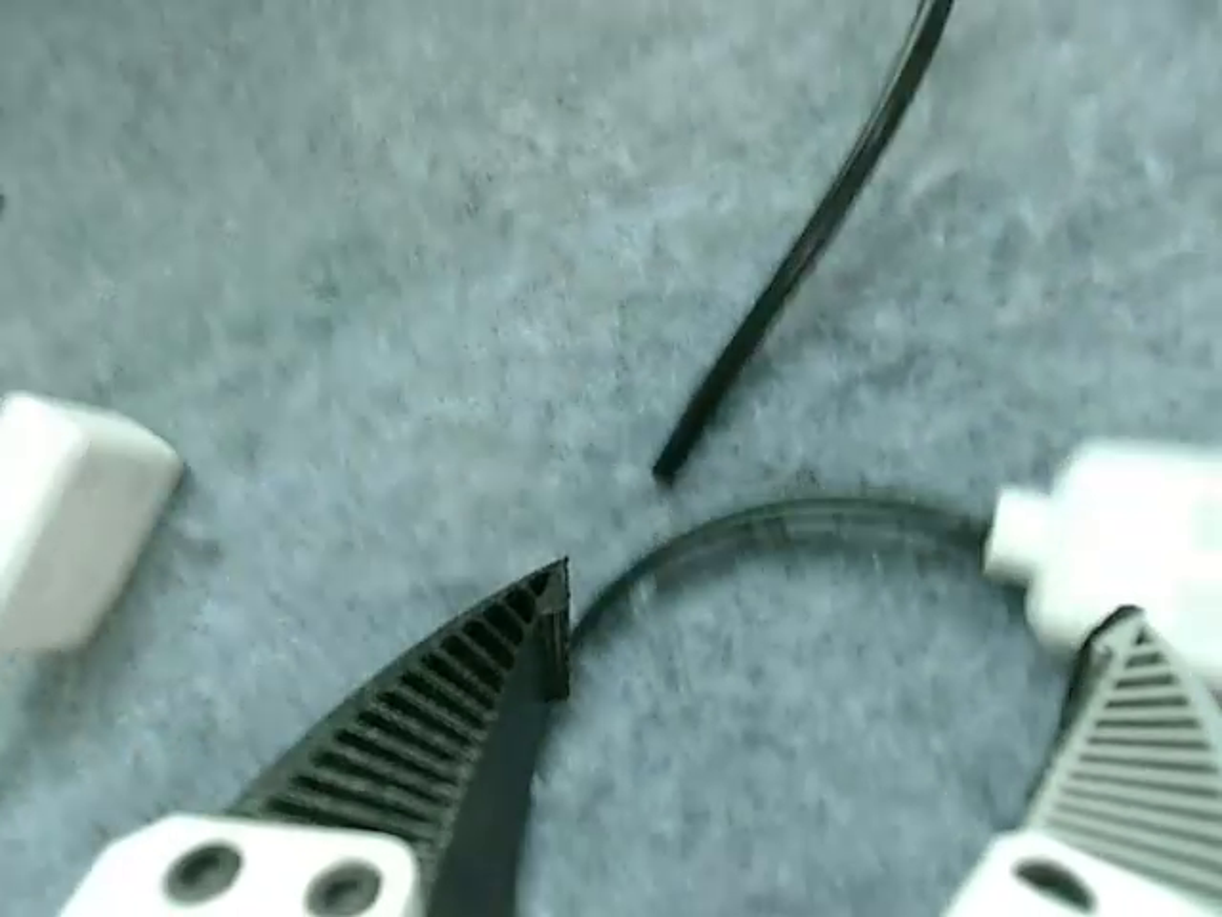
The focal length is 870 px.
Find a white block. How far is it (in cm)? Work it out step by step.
Pixel: (65, 518)
Edge pixels: (91, 407), (91, 631)
Size in pixels = 631 - 407 = 224 px
Real size: about 4.4 cm
Distance = focal length * real size / size in pixels = 870 * 4.4 / 224 = 17.1 cm
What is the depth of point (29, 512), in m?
0.160
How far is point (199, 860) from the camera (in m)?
0.074
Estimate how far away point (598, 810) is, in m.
0.145
